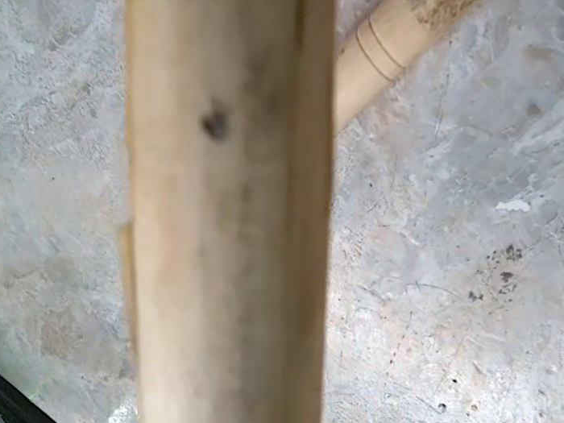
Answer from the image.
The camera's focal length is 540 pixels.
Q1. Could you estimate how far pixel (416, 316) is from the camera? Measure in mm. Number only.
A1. 249

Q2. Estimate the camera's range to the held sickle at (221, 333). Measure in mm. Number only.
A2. 52

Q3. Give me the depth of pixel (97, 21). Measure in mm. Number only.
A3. 312

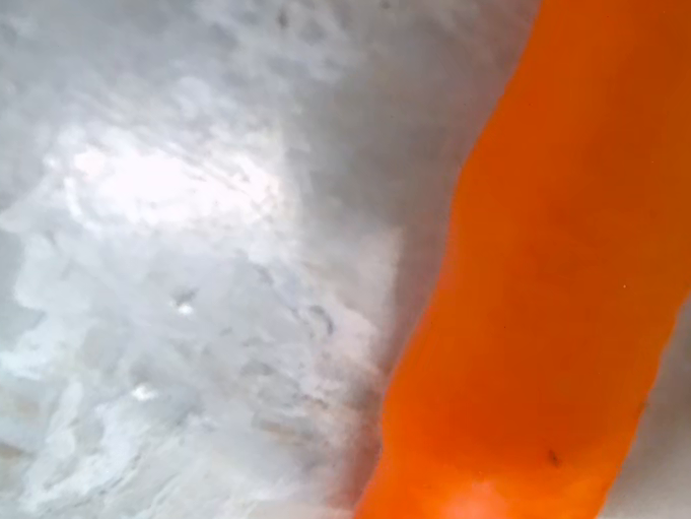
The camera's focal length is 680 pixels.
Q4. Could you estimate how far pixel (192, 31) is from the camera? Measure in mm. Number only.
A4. 60

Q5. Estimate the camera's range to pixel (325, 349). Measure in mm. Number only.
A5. 83

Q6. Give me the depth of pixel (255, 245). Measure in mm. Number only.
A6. 74

